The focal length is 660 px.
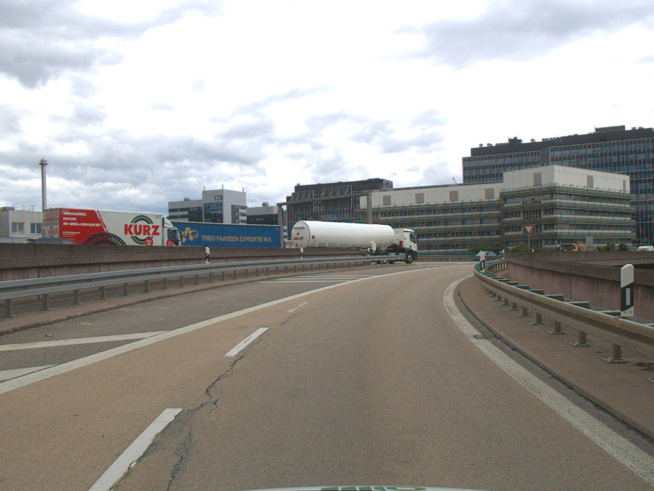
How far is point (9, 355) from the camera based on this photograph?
28.9ft

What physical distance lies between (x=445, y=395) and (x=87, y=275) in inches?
397

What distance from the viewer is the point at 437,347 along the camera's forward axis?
1019 cm

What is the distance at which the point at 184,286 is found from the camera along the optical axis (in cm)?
2155

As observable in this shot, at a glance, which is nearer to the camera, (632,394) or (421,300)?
(632,394)

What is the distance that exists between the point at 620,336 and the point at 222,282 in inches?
727

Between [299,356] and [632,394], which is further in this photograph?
[299,356]

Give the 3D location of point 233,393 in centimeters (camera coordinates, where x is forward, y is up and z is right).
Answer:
(690, -147, -97)

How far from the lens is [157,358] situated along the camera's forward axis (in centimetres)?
881

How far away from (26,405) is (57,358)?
2.56 m

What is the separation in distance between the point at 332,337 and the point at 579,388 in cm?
472

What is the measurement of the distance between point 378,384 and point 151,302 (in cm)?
1043

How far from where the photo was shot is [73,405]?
247 inches

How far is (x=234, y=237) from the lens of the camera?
65301 millimetres

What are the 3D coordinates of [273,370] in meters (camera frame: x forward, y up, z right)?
(8.08, -1.45, -0.65)

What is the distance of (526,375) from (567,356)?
3.62ft

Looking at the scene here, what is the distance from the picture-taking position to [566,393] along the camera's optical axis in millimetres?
7056

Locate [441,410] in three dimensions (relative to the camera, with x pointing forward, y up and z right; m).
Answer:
(6.22, -1.48, 1.08)

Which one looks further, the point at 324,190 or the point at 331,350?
the point at 324,190

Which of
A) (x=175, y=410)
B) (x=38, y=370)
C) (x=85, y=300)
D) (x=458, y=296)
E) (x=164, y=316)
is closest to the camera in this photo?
(x=175, y=410)

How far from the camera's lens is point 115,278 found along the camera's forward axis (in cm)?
1622

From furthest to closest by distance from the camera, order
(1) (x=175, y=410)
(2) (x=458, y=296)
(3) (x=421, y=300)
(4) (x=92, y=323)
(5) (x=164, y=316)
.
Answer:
1. (2) (x=458, y=296)
2. (3) (x=421, y=300)
3. (5) (x=164, y=316)
4. (4) (x=92, y=323)
5. (1) (x=175, y=410)

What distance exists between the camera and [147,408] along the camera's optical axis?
616 cm
